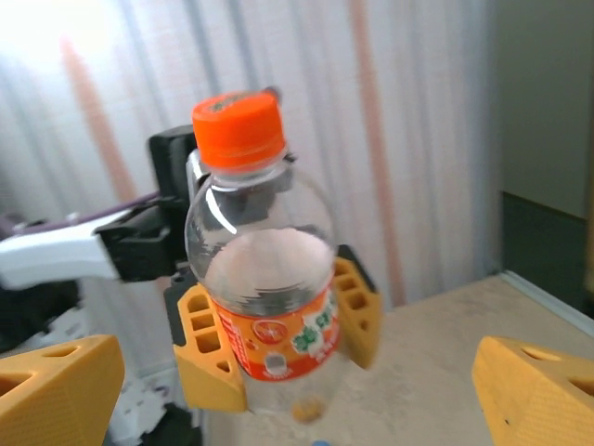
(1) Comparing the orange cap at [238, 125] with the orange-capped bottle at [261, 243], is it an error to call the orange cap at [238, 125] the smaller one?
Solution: no
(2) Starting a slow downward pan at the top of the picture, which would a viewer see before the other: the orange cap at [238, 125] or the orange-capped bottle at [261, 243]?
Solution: the orange cap
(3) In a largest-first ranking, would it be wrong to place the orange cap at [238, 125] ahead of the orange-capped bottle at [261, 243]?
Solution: yes
